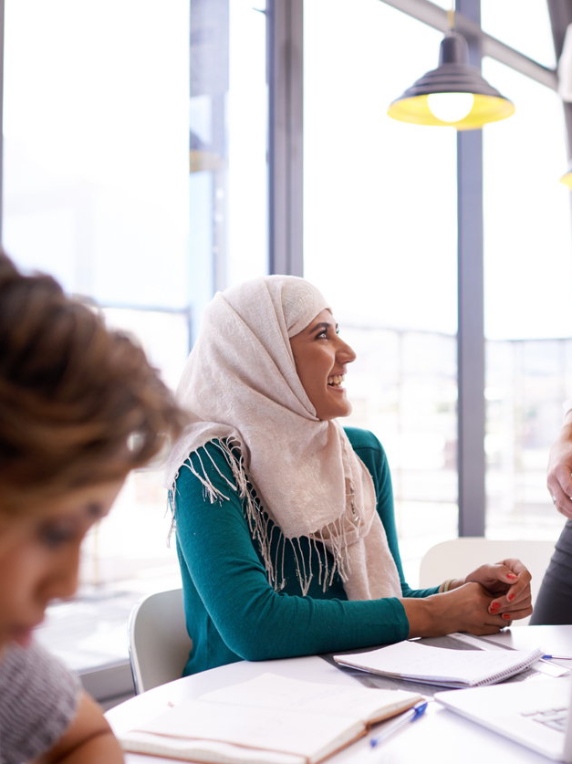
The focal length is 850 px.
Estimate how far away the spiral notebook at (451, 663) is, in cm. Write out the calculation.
Edge pixels: (333, 657), (522, 669)
Physical size across the view: about 25.5 cm
Apparent size = sqrt((522 - 333)^2 + (669 - 657)^2) = 189 px
Distance = focal length * physical size / apparent size = 850 * 25.5 / 189 = 114.7 cm
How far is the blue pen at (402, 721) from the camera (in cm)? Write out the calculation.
Edge pixels: (370, 744), (427, 704)
Physical size across the view: about 7.7 cm
Apparent size = sqrt((427 - 370)^2 + (744 - 704)^2) = 70 px
Distance = focal length * physical size / apparent size = 850 * 7.7 / 70 = 93.5 cm
